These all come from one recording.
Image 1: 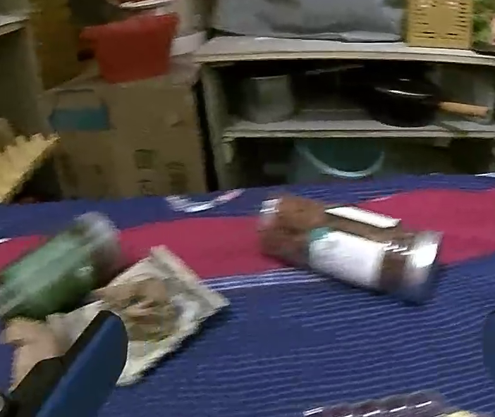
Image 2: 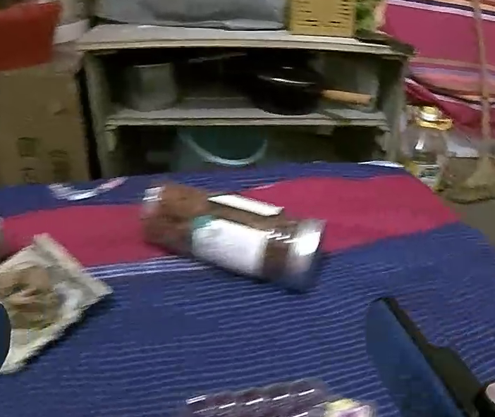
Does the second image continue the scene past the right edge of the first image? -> Yes.
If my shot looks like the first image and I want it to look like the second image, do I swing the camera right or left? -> Right.
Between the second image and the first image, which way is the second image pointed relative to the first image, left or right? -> Right.
